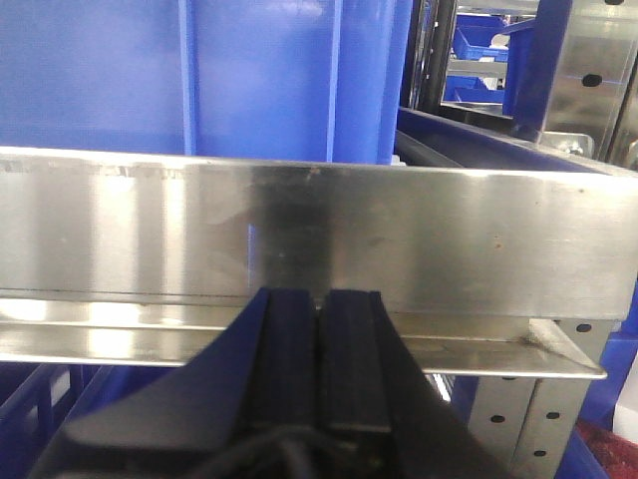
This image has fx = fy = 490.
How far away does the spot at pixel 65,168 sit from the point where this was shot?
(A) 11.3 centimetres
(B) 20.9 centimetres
(B) 20.9 centimetres
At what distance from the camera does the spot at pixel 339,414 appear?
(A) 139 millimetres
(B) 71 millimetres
(B) 71 millimetres
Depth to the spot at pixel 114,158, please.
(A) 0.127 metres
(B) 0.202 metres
(B) 0.202 metres
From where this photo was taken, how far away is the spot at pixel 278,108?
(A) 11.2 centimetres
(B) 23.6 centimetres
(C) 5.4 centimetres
(B) 23.6 centimetres
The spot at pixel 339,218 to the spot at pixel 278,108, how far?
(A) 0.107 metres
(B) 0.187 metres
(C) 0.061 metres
(C) 0.061 metres
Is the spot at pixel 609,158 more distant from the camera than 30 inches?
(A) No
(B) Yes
(A) No
